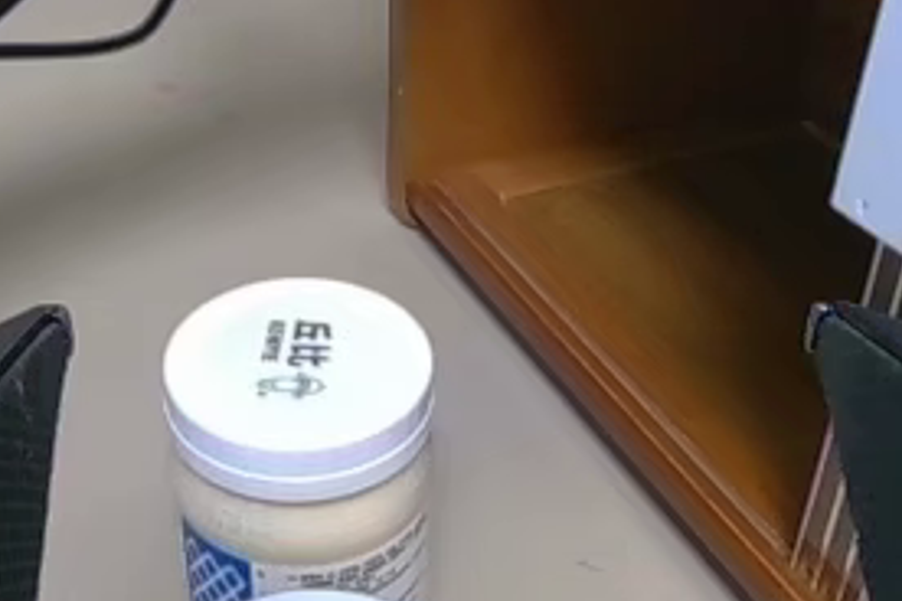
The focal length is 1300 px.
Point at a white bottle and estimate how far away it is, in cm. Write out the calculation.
Location: (299, 377)
Opposite edges: (176, 456), (427, 437)
Apparent size = sqrt((427 - 176)**2 + (456 - 437)**2) = 252 px
Physical size ~ 4.8 cm
Distance = focal length * physical size / apparent size = 1300 * 4.8 / 252 = 24.8 cm
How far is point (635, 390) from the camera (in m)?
0.345
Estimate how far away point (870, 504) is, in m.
0.100
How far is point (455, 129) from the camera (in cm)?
42.7
